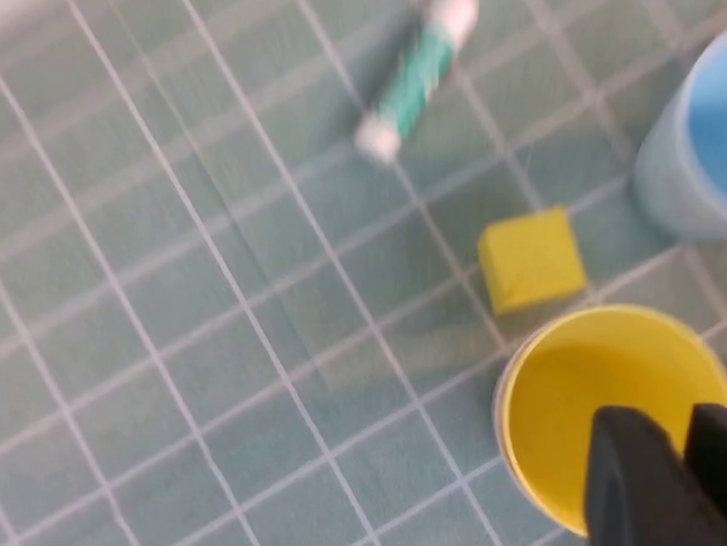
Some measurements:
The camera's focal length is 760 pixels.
- For this image, determine the depth of the spot at <709, 231>. Use a full sentence.
- The range from the camera to the spot at <709, 231> is 31.7 centimeters.
- Can you tell how far the spot at <412, 53> is from the camera? Use a full sentence.
- The camera's distance to the spot at <412, 53> comes out to 35.2 centimeters.
- Please identify which of the spot at <51, 362> and the spot at <679, 522> is nearest the camera. Use a full sentence.
- Of the spot at <51, 362> and the spot at <679, 522>, the shallower in depth is the spot at <679, 522>.
